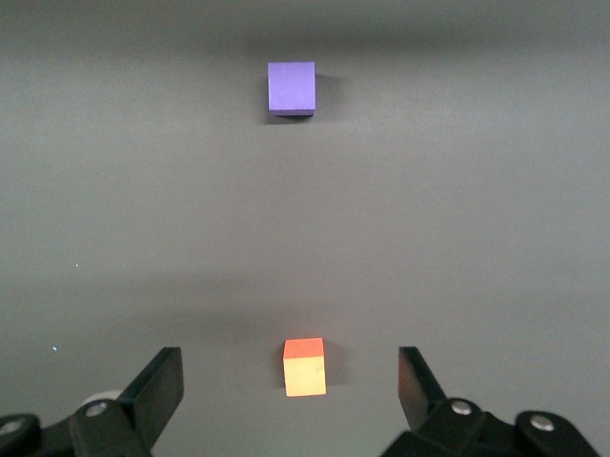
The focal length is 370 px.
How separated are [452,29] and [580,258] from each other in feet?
1.35

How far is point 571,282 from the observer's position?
59.3 cm

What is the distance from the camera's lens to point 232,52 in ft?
1.74

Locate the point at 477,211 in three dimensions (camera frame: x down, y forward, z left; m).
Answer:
(-0.028, 0.573, -0.264)

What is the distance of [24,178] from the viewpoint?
1.836ft

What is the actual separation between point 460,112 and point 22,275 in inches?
28.78

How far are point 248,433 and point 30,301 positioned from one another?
1.387 feet

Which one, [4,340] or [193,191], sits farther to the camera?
[4,340]

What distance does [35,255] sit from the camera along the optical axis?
0.58m

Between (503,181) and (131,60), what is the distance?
1.923 ft

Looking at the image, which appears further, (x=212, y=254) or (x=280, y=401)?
(x=280, y=401)

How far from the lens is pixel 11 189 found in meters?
0.56

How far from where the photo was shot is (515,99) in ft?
1.79

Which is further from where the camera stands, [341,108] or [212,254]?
[212,254]

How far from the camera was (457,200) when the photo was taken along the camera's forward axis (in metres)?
0.57

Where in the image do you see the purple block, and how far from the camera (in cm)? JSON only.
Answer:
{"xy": [291, 87], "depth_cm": 48.9}

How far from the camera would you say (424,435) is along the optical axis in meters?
0.09

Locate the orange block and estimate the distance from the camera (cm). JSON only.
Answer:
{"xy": [305, 367], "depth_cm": 55.4}

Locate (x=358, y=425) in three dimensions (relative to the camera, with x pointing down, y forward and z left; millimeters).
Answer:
(338, 635, -89)
